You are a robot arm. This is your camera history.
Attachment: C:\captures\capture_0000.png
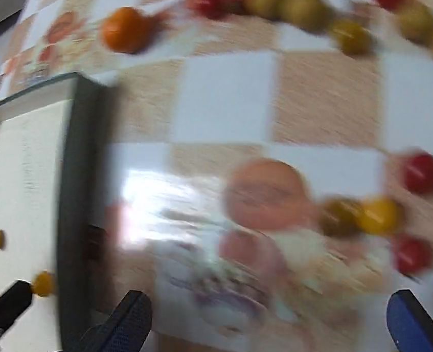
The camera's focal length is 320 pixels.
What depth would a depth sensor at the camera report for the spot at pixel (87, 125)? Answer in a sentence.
The image puts the spot at pixel (87, 125) at a depth of 22.8 cm.
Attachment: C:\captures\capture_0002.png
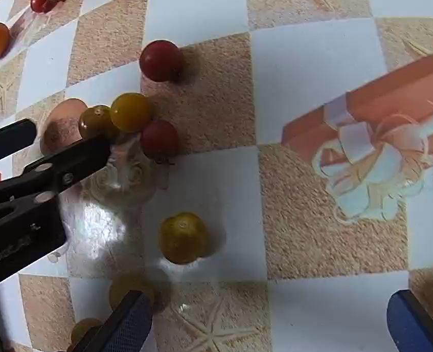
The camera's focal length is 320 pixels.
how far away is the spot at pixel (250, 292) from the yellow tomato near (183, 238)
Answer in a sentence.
The real-world distance between the yellow tomato near (183, 238) and the spot at pixel (250, 292) is approximately 4.1 cm.
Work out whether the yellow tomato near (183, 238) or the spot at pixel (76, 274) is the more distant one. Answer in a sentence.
Given the yellow tomato near (183, 238) and the spot at pixel (76, 274), the farther one from the lens is the spot at pixel (76, 274).
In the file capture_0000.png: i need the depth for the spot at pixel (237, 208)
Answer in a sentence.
The estimated depth of the spot at pixel (237, 208) from the camera is 18.3 cm.
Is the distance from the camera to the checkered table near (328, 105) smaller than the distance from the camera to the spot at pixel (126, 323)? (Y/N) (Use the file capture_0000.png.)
N
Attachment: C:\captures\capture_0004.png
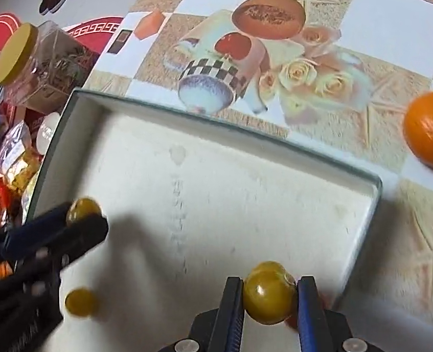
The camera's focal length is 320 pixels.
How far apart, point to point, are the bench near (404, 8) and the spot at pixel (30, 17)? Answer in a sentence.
The segment joining the bench near (404, 8) and the spot at pixel (30, 17) has a length of 219.4 cm.
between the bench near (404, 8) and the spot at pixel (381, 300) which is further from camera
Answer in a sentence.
For the bench near (404, 8) versus the spot at pixel (381, 300), the deeper object is the bench near (404, 8).
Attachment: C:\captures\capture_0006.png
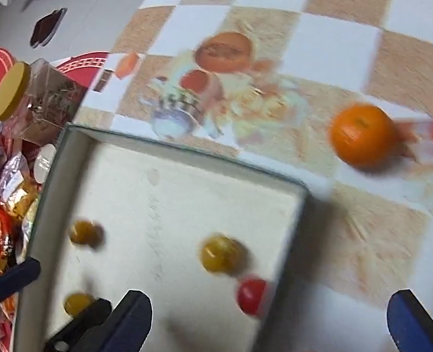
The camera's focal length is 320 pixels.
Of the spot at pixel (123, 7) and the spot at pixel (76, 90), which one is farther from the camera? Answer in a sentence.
Given the spot at pixel (76, 90) and the spot at pixel (123, 7), the farther one from the lens is the spot at pixel (123, 7).
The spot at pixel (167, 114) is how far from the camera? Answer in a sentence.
The depth of the spot at pixel (167, 114) is 25.1 cm.
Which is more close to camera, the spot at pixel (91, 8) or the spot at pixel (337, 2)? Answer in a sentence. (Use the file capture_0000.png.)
The nearer to the camera, of the spot at pixel (91, 8) and the spot at pixel (337, 2), is the spot at pixel (337, 2).
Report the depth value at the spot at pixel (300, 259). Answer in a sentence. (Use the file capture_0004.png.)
The image puts the spot at pixel (300, 259) at a depth of 15.3 cm.
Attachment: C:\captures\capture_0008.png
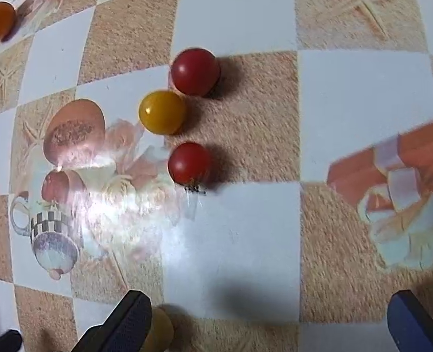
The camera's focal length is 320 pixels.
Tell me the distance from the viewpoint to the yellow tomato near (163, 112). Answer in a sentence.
The yellow tomato near (163, 112) appears at a camera distance of 14.0 cm.
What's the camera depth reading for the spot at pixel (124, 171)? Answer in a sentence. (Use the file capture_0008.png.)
The camera is separated from the spot at pixel (124, 171) by 16.1 cm.
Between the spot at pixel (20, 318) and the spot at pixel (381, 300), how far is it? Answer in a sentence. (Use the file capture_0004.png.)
As the crow flies, the spot at pixel (381, 300) to the spot at pixel (20, 318) is 16.4 cm.
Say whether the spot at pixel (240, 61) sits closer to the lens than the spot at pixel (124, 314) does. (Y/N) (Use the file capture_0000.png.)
N
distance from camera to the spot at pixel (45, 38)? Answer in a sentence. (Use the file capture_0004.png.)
The range from the camera to the spot at pixel (45, 38) is 41.0 cm.
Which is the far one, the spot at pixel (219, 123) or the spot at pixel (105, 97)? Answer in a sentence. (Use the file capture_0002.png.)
Of the spot at pixel (219, 123) and the spot at pixel (105, 97), the more remote from the camera is the spot at pixel (105, 97).
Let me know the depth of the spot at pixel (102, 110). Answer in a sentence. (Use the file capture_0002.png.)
Along the camera's viewing axis, the spot at pixel (102, 110) is 16.5 cm out.
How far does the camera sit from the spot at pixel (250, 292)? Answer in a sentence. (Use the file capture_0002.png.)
The distance from the camera to the spot at pixel (250, 292) is 14.2 cm.
